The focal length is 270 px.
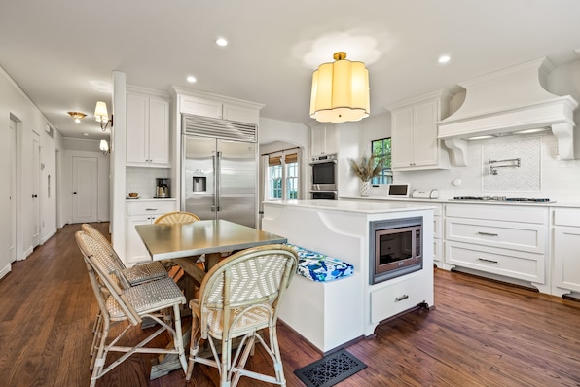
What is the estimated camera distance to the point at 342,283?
196 centimetres

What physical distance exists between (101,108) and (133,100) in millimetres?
466

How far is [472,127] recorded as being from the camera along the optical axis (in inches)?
141

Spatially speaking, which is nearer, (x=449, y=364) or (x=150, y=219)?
(x=449, y=364)

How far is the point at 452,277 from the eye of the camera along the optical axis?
3.60 meters

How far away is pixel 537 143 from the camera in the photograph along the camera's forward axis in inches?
134

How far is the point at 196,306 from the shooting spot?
150 cm

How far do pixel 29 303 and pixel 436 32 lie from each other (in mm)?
4696

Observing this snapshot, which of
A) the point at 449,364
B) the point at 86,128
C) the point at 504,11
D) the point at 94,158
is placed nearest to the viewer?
the point at 449,364

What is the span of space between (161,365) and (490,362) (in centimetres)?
214

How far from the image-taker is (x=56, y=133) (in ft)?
22.9

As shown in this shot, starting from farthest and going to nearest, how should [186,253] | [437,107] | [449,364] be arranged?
[437,107] → [449,364] → [186,253]

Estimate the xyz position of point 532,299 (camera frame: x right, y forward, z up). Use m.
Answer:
(2.53, 2.90, -1.11)

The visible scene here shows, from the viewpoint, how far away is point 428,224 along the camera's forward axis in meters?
2.57

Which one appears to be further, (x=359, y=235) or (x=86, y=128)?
(x=86, y=128)

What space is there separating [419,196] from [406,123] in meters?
1.23

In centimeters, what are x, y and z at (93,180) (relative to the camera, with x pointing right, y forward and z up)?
(-611, 847, 42)

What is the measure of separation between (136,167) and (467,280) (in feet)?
16.2

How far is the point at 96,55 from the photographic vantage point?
3.03 metres

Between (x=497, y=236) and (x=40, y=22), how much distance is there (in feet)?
17.3

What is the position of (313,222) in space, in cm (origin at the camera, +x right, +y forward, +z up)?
(22, 250, -26)

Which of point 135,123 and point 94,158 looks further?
point 94,158

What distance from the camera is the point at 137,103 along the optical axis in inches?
158
